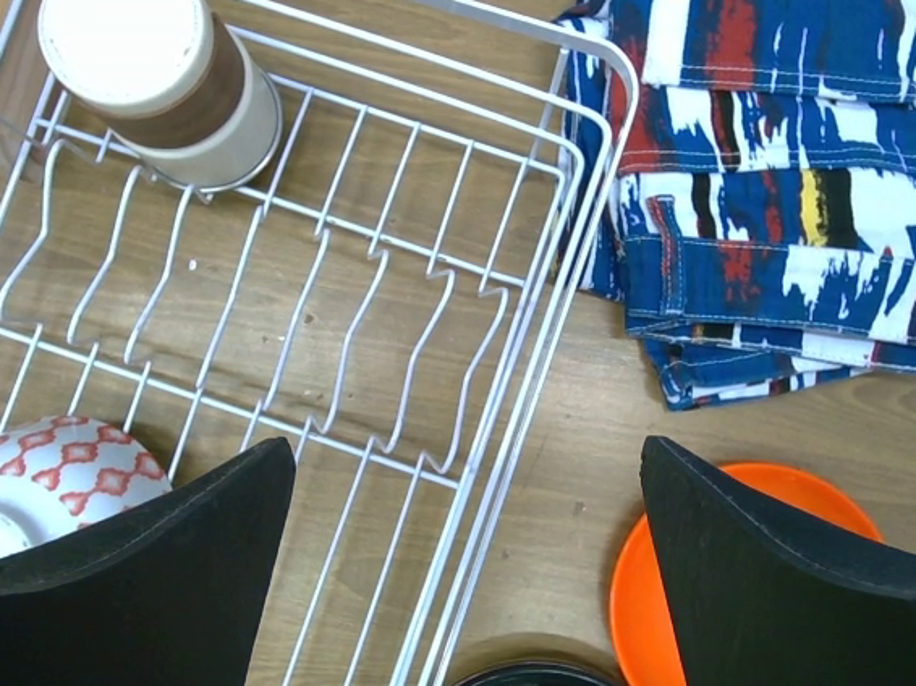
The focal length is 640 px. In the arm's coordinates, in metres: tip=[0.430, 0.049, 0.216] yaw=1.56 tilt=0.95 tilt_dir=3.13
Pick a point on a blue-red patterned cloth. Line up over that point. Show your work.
Blue-red patterned cloth: pixel (800, 235)
Going straight down, the gripper lands at: (479, 434)
Error right in the image ~ 0.159 m
Error up in the image ~ 0.095 m
Image right, in the arm's axes = (cos(yaw), sin(yaw)) = (cos(1.56), sin(1.56)) = (0.011, 1.000)
Image up, in the arm's axes = (-sin(yaw), cos(yaw)) = (-1.000, 0.011)
Move = error right * image right + error up * image up = 0.159 * (0.011, 1.000) + 0.095 * (-1.000, 0.011) = (-0.093, 0.160) m
New position = tip + move = (0.430, 0.049) + (-0.093, 0.160) = (0.337, 0.209) m
Length of the move = sqrt((-0.093)**2 + 0.160**2) = 0.185 m
Lined up already (within 0.02 m)? 0.185 >= 0.02, so no
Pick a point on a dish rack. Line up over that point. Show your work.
Dish rack: pixel (358, 300)
Going straight down, the gripper lands at: (479, 434)
Error right in the image ~ -0.066 m
Error up in the image ~ 0.073 m
Image right, in the arm's axes = (cos(yaw), sin(yaw)) = (cos(1.56), sin(1.56)) = (0.011, 1.000)
Image up, in the arm's axes = (-sin(yaw), cos(yaw)) = (-1.000, 0.011)
Move = error right * image right + error up * image up = -0.066 * (0.011, 1.000) + 0.073 * (-1.000, 0.011) = (-0.074, -0.065) m
New position = tip + move = (0.430, 0.049) + (-0.074, -0.065) = (0.356, -0.016) m
Length of the move = sqrt((-0.074)**2 + (-0.065)**2) = 0.098 m
Lined up already (within 0.02 m)? 0.098 >= 0.02, so no
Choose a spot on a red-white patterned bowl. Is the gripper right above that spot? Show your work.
Red-white patterned bowl: pixel (59, 474)
Going straight down, the gripper lands at: (479, 434)
Error right in the image ~ -0.186 m
Error up in the image ~ -0.015 m
Image right, in the arm's axes = (cos(yaw), sin(yaw)) = (cos(1.56), sin(1.56)) = (0.011, 1.000)
Image up, in the arm's axes = (-sin(yaw), cos(yaw)) = (-1.000, 0.011)
Move = error right * image right + error up * image up = -0.186 * (0.011, 1.000) + (-0.015) * (-1.000, 0.011) = (0.013, -0.186) m
New position = tip + move = (0.430, 0.049) + (0.013, -0.186) = (0.443, -0.137) m
Length of the move = sqrt(0.013**2 + (-0.186)**2) = 0.186 m
Lined up (within 0.02 m)? 0.186 >= 0.02, so no
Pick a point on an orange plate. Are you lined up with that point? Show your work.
Orange plate: pixel (641, 625)
Going straight down, the gripper lands at: (479, 434)
Error right in the image ~ 0.084 m
Error up in the image ~ -0.102 m
Image right, in the arm's axes = (cos(yaw), sin(yaw)) = (cos(1.56), sin(1.56)) = (0.011, 1.000)
Image up, in the arm's axes = (-sin(yaw), cos(yaw)) = (-1.000, 0.011)
Move = error right * image right + error up * image up = 0.084 * (0.011, 1.000) + (-0.102) * (-1.000, 0.011) = (0.103, 0.083) m
New position = tip + move = (0.430, 0.049) + (0.103, 0.083) = (0.533, 0.132) m
Length of the move = sqrt(0.103**2 + 0.083**2) = 0.132 m
Lined up (within 0.02 m)? 0.132 >= 0.02, so no
